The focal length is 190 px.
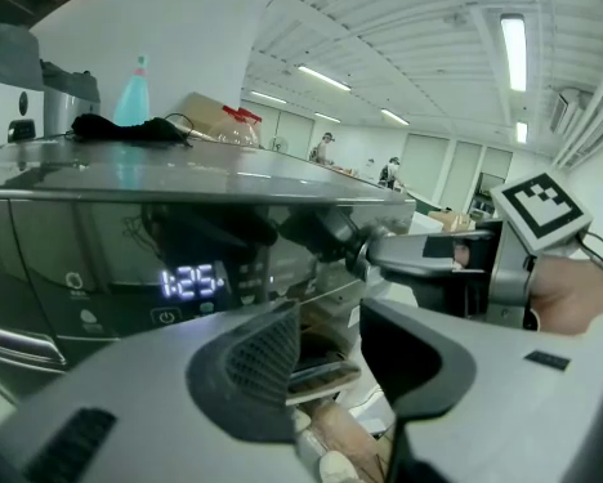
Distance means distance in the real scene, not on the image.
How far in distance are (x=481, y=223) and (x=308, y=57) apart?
4149mm

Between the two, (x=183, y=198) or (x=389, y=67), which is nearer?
(x=183, y=198)

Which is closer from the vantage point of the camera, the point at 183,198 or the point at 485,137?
the point at 183,198

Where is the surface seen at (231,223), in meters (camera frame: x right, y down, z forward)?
(-0.041, -0.010, 0.110)

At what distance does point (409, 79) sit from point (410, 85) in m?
0.182

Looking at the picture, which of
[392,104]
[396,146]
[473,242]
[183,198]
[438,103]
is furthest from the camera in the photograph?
[396,146]

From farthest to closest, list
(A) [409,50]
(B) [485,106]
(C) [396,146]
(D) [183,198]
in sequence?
(C) [396,146]
(B) [485,106]
(A) [409,50]
(D) [183,198]

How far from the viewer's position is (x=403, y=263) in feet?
0.470

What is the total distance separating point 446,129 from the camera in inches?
146.52

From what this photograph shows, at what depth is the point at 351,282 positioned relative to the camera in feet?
0.681

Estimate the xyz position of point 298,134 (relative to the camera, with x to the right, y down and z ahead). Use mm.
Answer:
(-156, -3062, 5047)

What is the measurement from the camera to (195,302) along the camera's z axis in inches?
4.66

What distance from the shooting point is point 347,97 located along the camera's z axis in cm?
413.6

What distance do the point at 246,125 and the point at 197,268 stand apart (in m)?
0.868

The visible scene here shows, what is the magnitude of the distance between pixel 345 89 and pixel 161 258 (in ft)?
14.257

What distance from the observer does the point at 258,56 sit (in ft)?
9.315

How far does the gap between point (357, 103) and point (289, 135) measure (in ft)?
7.099

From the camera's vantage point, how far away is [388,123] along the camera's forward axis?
4.223 meters

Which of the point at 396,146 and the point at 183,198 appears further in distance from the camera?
the point at 396,146

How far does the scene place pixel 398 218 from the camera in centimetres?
22.4

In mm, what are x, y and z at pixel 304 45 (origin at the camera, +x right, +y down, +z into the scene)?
(-60, -3180, 2212)

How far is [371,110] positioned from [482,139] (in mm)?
3228

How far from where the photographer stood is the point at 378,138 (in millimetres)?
4500
